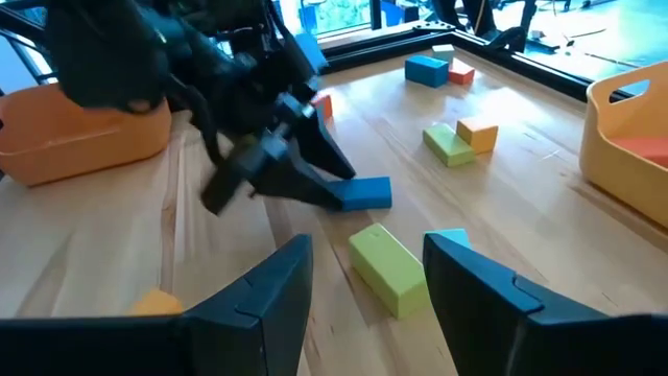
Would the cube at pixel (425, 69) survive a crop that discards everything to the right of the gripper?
no
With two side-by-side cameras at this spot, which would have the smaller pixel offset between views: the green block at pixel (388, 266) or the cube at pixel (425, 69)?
the cube
